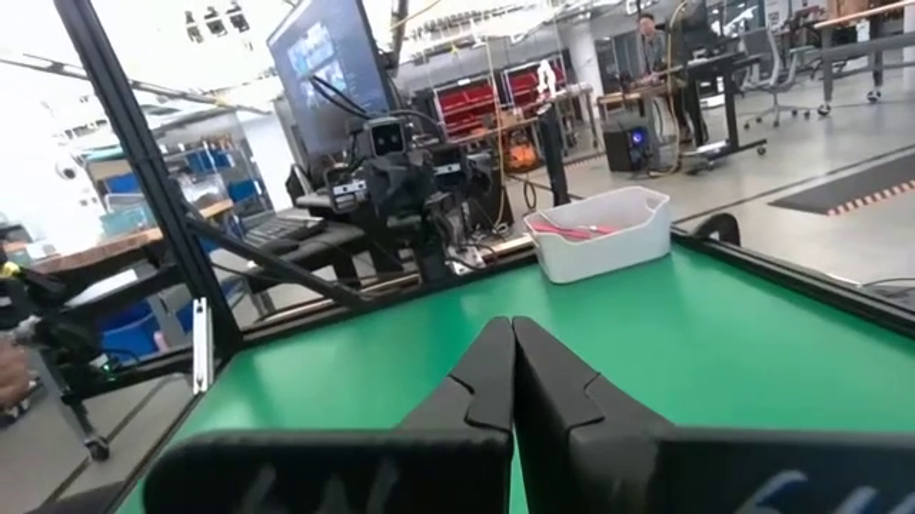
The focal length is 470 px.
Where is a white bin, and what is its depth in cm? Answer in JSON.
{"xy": [631, 209], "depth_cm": 76.8}
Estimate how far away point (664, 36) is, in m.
4.370
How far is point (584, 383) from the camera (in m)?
0.072
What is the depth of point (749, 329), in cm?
44.9
